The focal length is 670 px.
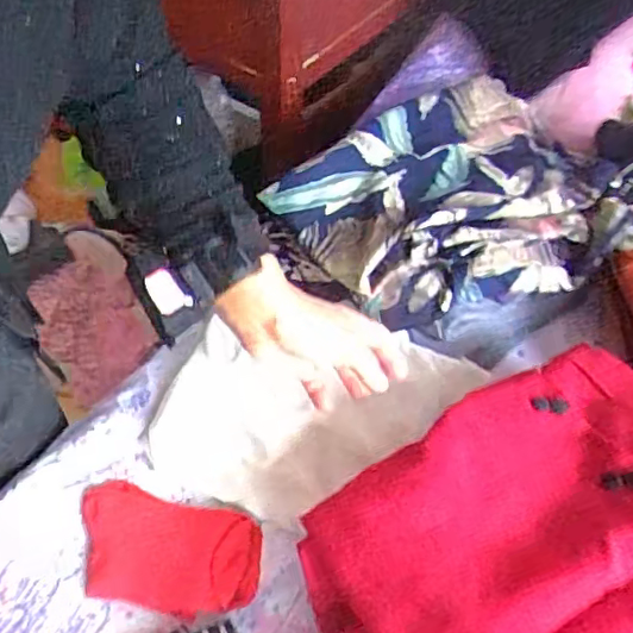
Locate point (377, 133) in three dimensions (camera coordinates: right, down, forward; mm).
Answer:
(70, -209, 770)

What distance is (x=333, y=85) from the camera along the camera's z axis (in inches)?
44.60

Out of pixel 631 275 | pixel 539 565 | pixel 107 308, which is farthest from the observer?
pixel 107 308

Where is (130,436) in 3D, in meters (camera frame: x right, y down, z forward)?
(-0.177, 0.114, 0.638)

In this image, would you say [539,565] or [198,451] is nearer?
[539,565]

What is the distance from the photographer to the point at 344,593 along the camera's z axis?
45.7 centimetres

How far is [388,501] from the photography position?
18.97 inches

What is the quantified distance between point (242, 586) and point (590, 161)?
0.60 meters

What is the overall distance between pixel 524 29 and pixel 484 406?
610mm

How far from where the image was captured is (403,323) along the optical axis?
0.67 meters

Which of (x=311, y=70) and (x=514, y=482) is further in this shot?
(x=311, y=70)

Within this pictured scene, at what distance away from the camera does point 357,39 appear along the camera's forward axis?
1.00 meters

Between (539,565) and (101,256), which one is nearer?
(539,565)

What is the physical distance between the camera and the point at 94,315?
1.44 meters

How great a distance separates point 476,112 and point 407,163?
13.1cm

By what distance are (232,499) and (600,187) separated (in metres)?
0.51

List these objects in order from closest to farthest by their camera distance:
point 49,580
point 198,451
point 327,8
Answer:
point 49,580 → point 198,451 → point 327,8

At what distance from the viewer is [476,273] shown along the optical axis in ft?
2.24

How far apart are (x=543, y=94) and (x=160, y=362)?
1.988ft

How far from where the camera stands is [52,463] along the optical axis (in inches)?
24.46

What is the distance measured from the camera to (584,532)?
1.581 feet

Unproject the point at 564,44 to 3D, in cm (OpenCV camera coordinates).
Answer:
(33.4, -36.6, 90.5)

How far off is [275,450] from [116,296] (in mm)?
910
